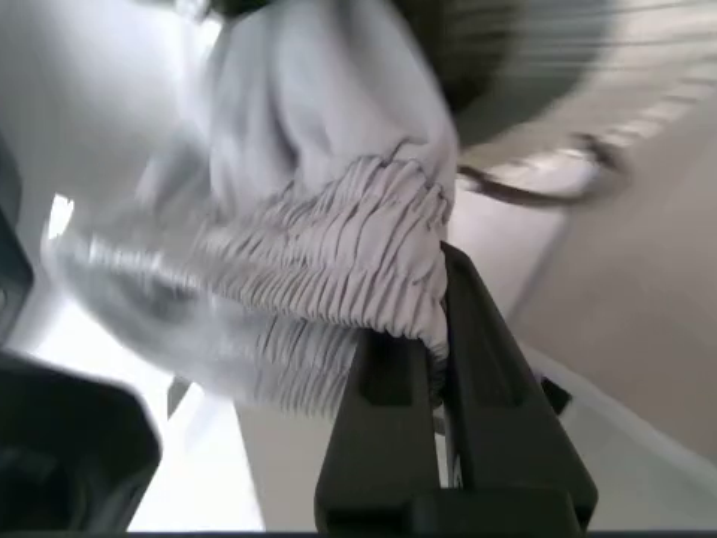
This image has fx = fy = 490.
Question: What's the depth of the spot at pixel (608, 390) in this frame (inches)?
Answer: 32.6 inches

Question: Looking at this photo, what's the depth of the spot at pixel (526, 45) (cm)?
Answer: 64.7 centimeters

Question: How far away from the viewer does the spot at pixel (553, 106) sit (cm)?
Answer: 55.0 centimeters

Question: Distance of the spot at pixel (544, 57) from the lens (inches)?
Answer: 24.3 inches

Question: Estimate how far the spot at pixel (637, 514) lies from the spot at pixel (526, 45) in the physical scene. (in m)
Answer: 0.731 meters

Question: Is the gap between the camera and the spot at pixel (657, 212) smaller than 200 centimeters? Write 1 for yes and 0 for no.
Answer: 1

